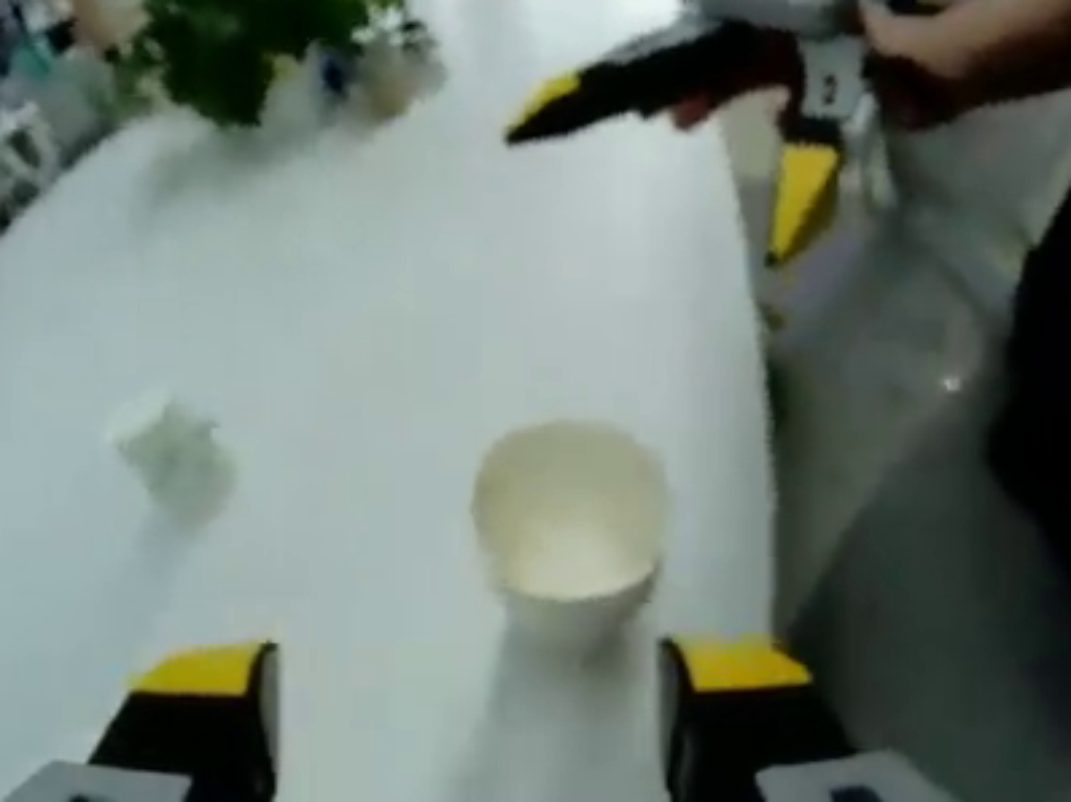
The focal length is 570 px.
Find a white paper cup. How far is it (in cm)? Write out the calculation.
Location: (566, 520)
Edge pixels: (480, 534), (663, 534)
Size in the image = 663 - 480 = 183 px
True size ~ 6.5 cm
Depth = focal length * true size / size in the image = 570 * 6.5 / 183 = 20.2 cm
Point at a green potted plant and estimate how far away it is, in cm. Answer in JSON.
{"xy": [248, 25], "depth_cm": 53.8}
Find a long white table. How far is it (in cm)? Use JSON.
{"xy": [345, 278], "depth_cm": 48.4}
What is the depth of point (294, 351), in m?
0.43
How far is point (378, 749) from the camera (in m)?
0.24
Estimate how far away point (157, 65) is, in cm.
58.1
